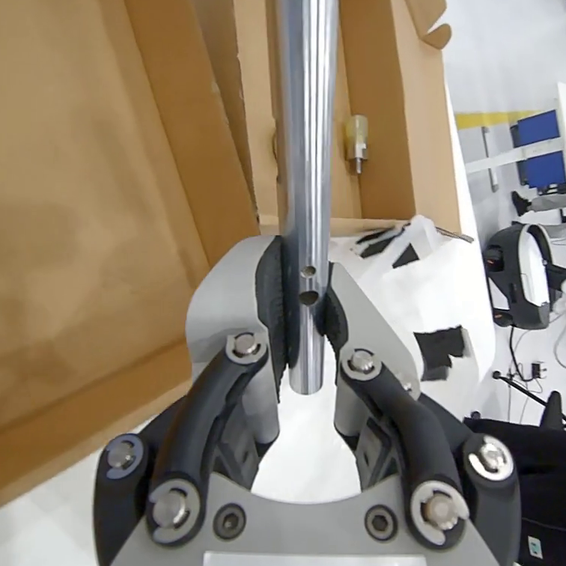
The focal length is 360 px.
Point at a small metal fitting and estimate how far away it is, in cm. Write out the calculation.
Position in the image: (355, 144)
Edges: (355, 114), (355, 174)
Span in the image = 174 − 114 = 60 px
Physical span ≈ 6.4 cm
Depth = focal length × physical span / span in the image = 360 × 6.4 / 60 = 38.4 cm
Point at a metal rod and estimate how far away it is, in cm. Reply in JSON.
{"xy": [300, 57], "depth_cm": 8.5}
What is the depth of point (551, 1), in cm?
472.2
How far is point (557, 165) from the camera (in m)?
3.16
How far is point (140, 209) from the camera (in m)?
0.24
